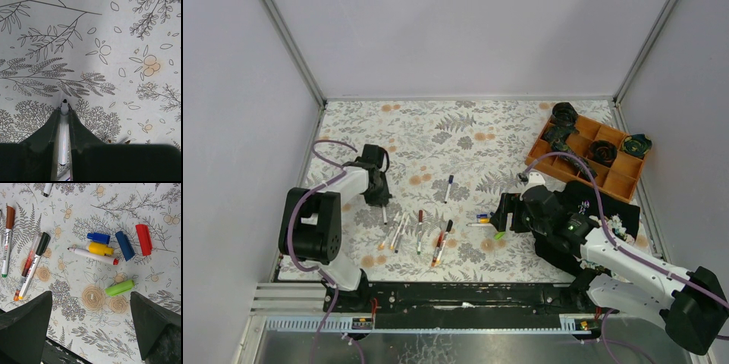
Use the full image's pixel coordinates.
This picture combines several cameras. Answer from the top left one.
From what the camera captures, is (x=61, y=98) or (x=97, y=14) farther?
(x=61, y=98)

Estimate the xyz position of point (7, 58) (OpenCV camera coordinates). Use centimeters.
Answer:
(-6.3, -2.4, 11.6)

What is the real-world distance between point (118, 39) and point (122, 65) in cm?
2.1

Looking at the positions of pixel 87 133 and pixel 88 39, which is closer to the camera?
pixel 87 133

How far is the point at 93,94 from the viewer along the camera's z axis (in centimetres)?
14.2

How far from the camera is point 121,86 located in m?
0.142

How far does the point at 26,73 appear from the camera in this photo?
124mm

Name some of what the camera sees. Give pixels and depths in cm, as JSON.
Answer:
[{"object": "white pen", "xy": [64, 130], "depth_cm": 15.0}]

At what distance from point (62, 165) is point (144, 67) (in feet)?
0.446

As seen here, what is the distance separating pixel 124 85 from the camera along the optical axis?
5.59 inches

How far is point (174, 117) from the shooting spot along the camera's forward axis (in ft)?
0.552

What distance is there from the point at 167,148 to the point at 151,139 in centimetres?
15.8

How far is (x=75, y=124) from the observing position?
0.335 feet

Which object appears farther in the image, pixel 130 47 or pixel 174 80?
pixel 174 80

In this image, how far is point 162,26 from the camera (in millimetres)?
121

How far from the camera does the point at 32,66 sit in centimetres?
12.1

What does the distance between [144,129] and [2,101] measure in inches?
5.53

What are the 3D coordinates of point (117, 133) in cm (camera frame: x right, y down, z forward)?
(2.7, 4.5, 17.1)
